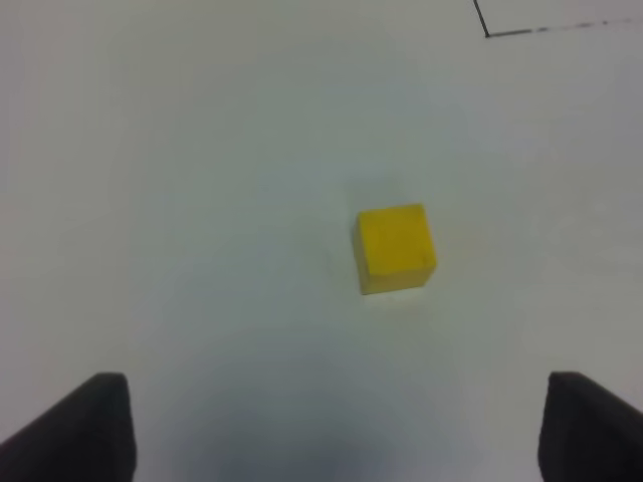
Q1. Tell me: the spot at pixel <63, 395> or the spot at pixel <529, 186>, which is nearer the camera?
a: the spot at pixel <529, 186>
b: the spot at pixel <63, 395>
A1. b: the spot at pixel <63, 395>

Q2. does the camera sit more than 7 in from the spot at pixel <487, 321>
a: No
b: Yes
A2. b: Yes

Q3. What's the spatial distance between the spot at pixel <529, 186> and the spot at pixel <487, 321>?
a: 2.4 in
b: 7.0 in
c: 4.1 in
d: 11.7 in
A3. c: 4.1 in

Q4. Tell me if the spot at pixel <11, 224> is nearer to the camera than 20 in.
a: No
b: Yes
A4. b: Yes

